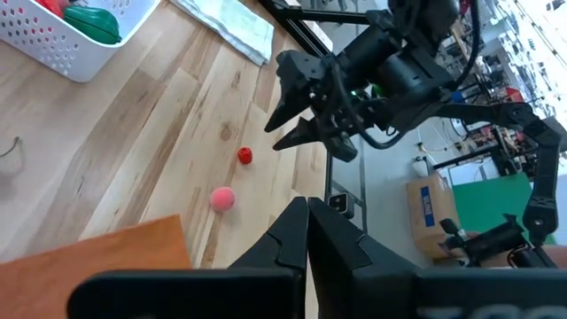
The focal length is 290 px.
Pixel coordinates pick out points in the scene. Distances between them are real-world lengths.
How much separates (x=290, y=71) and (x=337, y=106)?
0.228 feet

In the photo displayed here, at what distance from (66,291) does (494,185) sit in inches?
153.59

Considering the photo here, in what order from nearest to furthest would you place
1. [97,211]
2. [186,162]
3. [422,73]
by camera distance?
[97,211] < [422,73] < [186,162]

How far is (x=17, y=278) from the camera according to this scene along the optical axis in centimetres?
22.8

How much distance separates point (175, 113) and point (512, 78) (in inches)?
205.75

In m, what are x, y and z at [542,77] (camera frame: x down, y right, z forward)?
(-1.163, 3.538, 3.907)

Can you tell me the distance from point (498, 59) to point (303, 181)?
201.92 inches

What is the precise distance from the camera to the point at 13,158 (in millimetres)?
257

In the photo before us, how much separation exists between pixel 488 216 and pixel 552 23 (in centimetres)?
293.3

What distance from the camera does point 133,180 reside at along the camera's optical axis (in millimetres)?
327

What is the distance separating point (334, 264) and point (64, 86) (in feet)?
1.188

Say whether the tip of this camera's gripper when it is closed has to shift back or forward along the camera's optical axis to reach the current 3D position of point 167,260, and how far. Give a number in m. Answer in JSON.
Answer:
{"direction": "forward", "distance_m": 0.206}

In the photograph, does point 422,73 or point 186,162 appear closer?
point 422,73

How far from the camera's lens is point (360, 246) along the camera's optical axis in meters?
0.067

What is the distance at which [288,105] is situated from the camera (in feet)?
1.204

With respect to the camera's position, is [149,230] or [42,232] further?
[149,230]

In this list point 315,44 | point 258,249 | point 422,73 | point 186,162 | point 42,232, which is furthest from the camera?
point 315,44

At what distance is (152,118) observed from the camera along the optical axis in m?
0.371

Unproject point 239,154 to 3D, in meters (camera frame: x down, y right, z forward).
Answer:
(-0.012, -0.071, 0.449)

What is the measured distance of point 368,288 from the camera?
0.051 meters

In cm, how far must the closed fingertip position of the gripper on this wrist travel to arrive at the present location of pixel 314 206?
1.5

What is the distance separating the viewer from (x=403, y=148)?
12.554 feet

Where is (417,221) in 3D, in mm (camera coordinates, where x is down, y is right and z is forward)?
(628, 1409, 3045)

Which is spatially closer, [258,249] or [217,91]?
[258,249]

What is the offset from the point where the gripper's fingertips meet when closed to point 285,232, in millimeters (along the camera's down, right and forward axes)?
(-1, -10, -35)

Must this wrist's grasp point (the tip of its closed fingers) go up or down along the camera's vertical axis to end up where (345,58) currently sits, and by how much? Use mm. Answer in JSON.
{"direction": "up", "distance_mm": 149}

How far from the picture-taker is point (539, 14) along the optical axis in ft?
12.782
